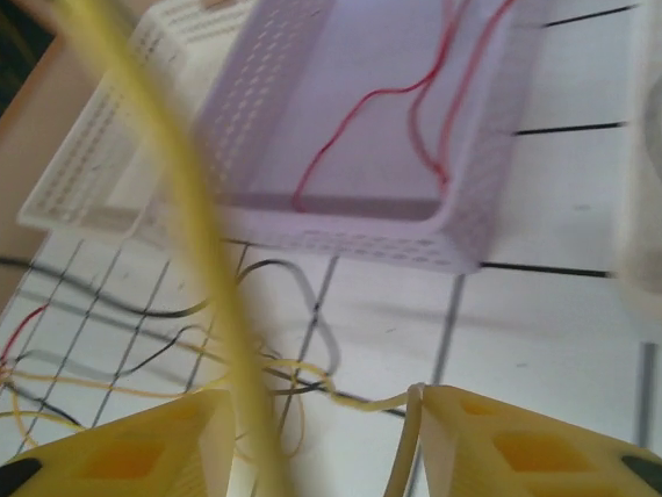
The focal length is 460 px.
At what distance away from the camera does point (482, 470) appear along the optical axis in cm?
6.2

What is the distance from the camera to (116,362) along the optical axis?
1.418ft

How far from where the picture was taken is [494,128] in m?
0.262

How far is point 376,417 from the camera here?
0.916ft

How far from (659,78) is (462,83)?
5.01 inches

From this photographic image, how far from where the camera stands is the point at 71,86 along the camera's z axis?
0.731 m

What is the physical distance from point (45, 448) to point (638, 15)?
0.900ft

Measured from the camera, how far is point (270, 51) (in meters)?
0.445

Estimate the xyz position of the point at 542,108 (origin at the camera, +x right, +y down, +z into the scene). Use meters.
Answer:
(0.145, -0.096, 0.315)

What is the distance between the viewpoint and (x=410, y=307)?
0.988 ft

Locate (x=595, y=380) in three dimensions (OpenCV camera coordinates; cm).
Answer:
(13.1, 6.5, 23.1)

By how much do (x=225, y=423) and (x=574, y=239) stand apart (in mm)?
242

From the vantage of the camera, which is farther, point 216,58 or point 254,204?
point 216,58

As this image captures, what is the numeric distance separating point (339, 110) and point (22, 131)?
0.544m

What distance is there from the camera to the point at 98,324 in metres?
0.475

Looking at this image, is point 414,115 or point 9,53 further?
point 9,53
